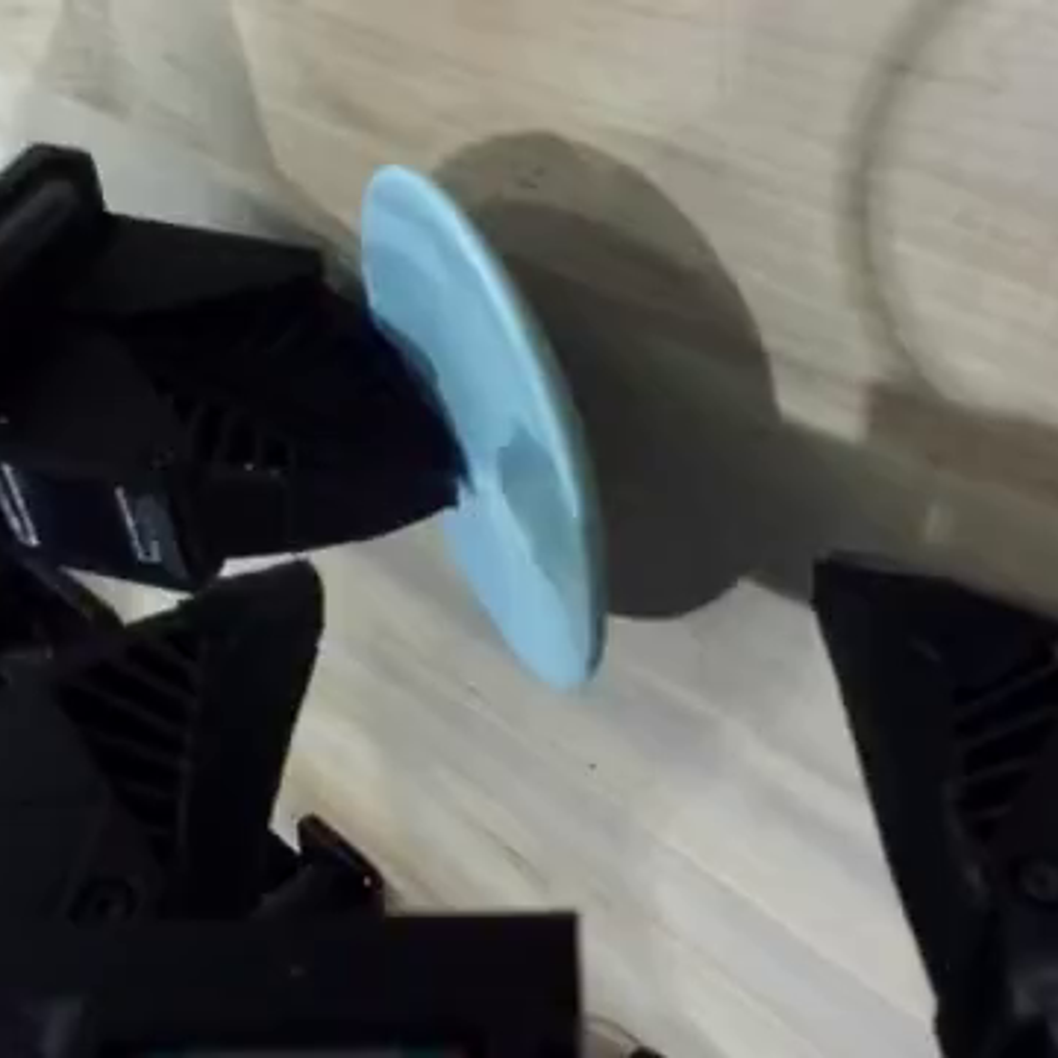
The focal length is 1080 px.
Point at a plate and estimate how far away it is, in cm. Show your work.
Location: (495, 442)
Opposite edges: (410, 171), (578, 682)
Apparent size = sqrt((578 - 410)^2 + (682 - 171)^2) = 538 px
Real size ≈ 10.3 cm
Depth = focal length * real size / apparent size = 1080 * 10.3 / 538 = 20.7 cm
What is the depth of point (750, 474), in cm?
21.8
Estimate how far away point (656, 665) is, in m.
0.26
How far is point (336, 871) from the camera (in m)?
0.44
